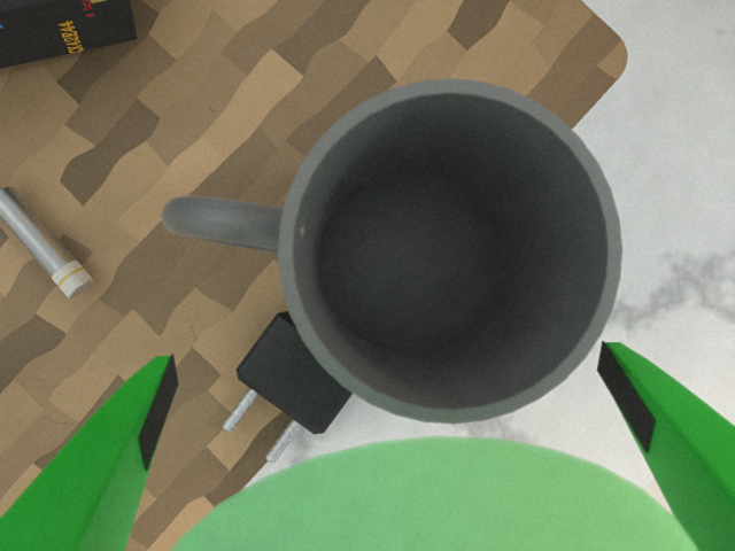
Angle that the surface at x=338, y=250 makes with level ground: 0 degrees
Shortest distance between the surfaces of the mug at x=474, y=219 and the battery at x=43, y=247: 2 inches
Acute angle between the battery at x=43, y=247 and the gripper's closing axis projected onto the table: 51 degrees
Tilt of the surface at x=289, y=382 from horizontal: 0 degrees
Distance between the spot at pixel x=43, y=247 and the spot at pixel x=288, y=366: 4 inches
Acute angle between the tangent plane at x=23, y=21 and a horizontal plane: 90 degrees
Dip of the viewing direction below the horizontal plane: 89 degrees
